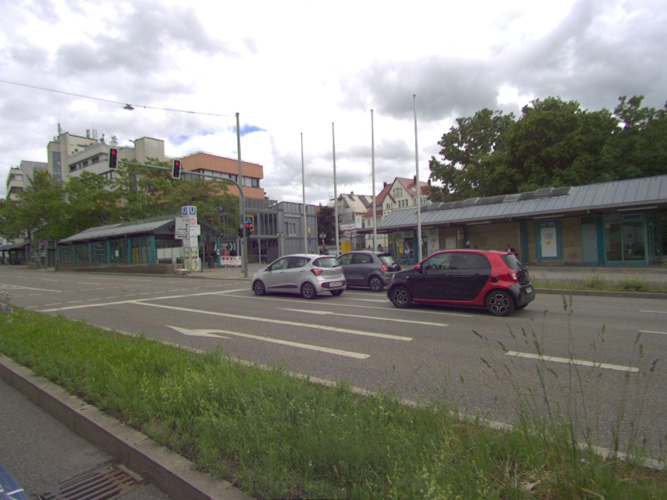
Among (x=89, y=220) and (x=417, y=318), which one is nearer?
(x=417, y=318)

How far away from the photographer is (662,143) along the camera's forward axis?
3817 cm

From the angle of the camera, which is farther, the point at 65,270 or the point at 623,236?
the point at 65,270

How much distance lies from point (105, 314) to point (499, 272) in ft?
32.4

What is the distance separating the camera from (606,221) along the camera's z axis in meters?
24.3

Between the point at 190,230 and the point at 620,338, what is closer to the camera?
the point at 620,338

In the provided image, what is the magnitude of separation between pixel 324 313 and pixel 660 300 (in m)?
9.46

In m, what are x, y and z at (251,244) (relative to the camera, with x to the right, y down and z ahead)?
(-12.40, -0.79, 61.70)

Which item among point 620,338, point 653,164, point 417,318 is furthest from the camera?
point 653,164

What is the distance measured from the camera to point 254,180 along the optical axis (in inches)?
2693

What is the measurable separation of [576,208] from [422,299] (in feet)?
54.9

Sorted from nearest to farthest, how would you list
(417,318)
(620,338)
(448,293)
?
(620,338), (417,318), (448,293)

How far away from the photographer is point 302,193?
2381 cm

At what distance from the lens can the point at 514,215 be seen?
2515 cm

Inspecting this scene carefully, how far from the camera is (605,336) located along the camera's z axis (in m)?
7.33

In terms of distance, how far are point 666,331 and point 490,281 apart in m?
3.18

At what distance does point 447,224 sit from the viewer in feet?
94.3

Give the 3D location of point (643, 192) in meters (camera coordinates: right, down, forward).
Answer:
(16.95, -3.05, 23.81)

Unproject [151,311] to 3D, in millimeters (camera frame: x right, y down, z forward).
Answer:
(-4986, 1639, 11094)

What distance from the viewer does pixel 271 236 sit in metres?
59.4

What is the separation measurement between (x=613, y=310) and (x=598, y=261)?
1612 centimetres

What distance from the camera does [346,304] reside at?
1248cm

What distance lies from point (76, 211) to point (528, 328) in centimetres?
5811
